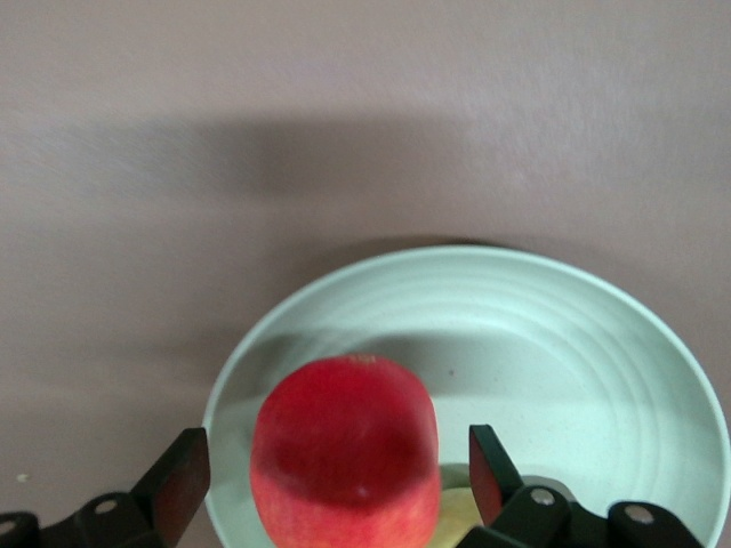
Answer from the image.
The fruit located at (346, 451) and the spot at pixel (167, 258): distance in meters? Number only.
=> 0.121
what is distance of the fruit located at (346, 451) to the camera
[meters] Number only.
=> 0.147
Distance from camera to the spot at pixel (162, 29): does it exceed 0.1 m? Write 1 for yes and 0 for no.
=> 1
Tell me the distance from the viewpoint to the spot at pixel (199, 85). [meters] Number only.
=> 0.179
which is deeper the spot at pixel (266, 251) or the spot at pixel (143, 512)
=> spot at pixel (266, 251)
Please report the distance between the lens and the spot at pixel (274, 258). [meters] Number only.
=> 0.197
